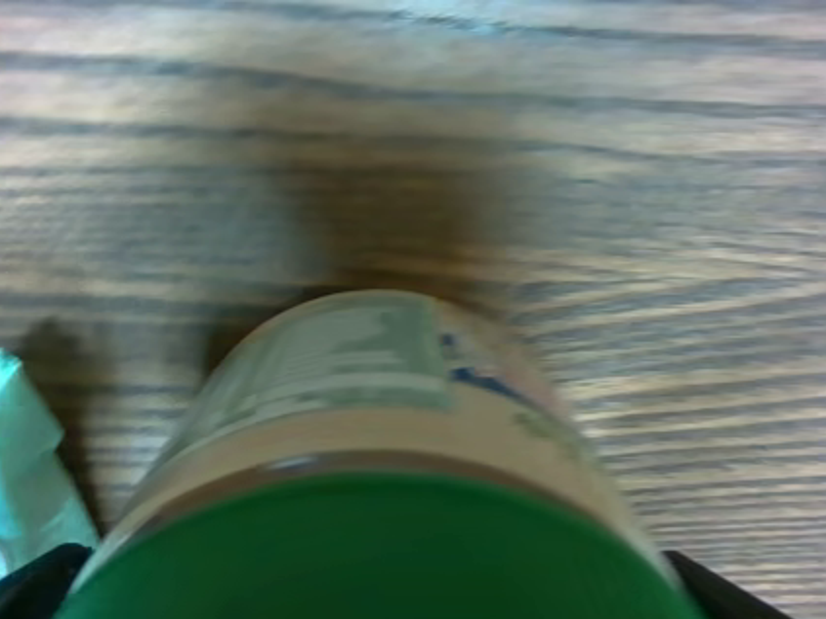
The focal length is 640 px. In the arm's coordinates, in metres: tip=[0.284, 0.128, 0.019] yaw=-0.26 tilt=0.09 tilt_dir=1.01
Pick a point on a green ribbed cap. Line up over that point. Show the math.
Green ribbed cap: pixel (356, 586)
Going straight down, the gripper lands at: (371, 483)
Offset right in the picture ~ -0.002 m
Offset up in the picture ~ 0.027 m, after correcting for the viewing angle (in raw pixels, the point is below the landing spot)
Picture right, in the arm's axes = (cos(yaw), sin(yaw)) = (cos(-0.26), sin(-0.26)) = (0.966, -0.257)
Picture up, in the arm's axes = (-sin(yaw), cos(yaw)) = (0.257, 0.966)
Move = offset right * picture right + offset up * picture up = -0.002 * (0.966, -0.257) + 0.027 * (0.257, 0.966) = (0.005, 0.027) m
Target = tip + move = (0.284, 0.128) + (0.005, 0.027) = (0.289, 0.155) m
Length of the move = sqrt(0.005**2 + 0.027**2) = 0.027 m
Already lined up (within 0.02 m)? 0.027 >= 0.02, so no
